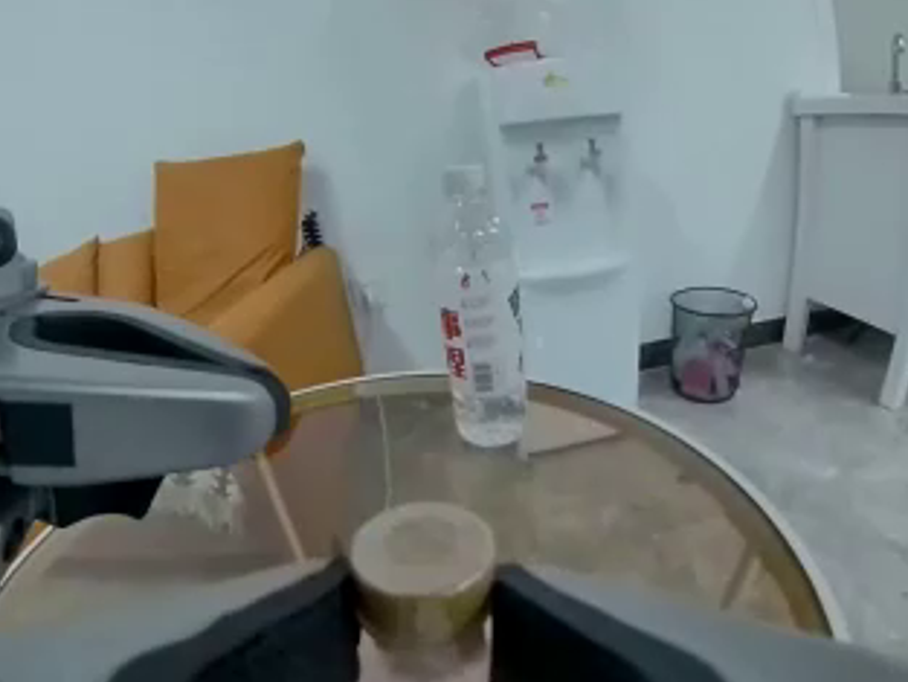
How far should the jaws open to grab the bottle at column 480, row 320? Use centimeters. 5.9 cm
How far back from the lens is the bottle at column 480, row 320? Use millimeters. 333 mm
